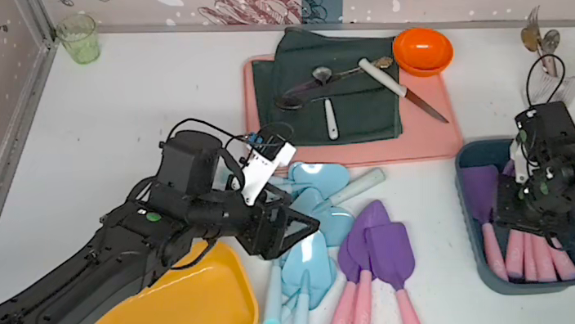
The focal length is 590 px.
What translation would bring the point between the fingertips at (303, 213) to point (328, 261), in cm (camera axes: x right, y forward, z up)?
3.9, 8.3, -9.1
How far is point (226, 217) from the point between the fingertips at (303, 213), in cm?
13.4
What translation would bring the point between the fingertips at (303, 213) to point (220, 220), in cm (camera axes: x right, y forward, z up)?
-10.0, -9.9, 1.5
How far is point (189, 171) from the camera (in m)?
0.658
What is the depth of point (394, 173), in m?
1.003
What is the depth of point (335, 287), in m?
0.883
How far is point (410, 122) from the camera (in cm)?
107.8
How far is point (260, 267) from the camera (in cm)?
90.3
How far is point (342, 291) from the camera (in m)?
0.872
